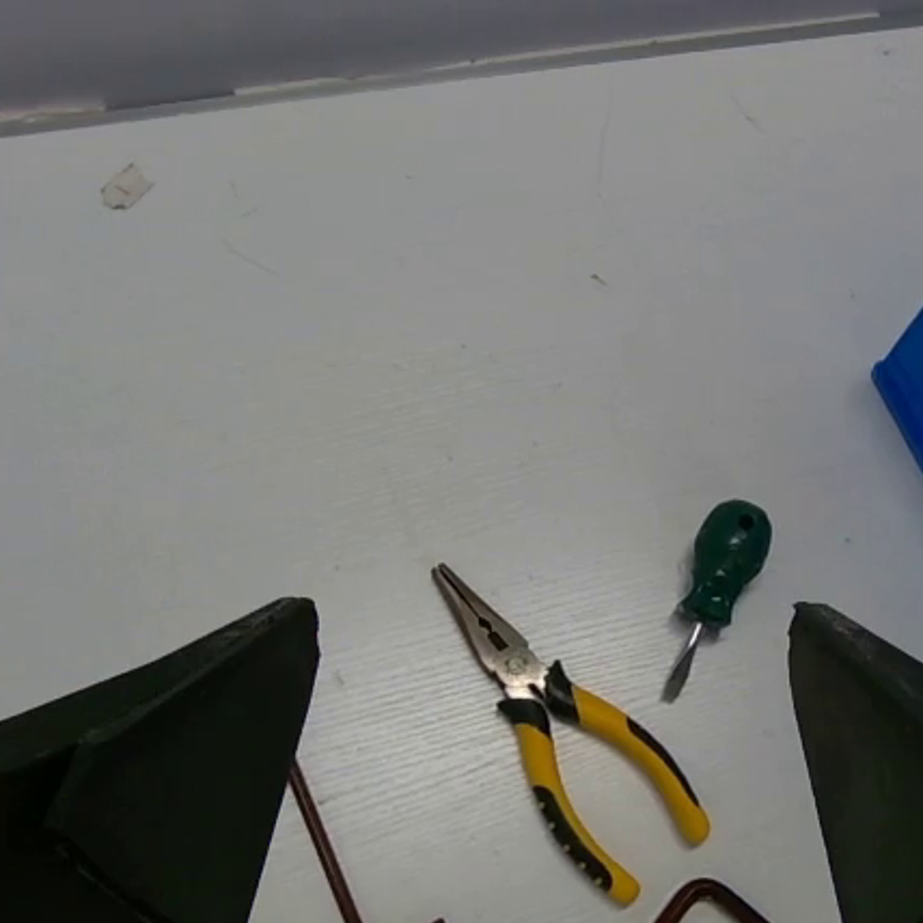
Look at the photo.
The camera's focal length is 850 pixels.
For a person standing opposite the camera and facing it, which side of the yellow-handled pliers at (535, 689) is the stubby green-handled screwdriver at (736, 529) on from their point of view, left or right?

Left.

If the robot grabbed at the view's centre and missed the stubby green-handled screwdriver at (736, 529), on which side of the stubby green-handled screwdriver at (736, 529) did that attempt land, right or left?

Left.

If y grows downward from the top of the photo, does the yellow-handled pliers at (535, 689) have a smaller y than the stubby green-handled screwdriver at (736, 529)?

No.

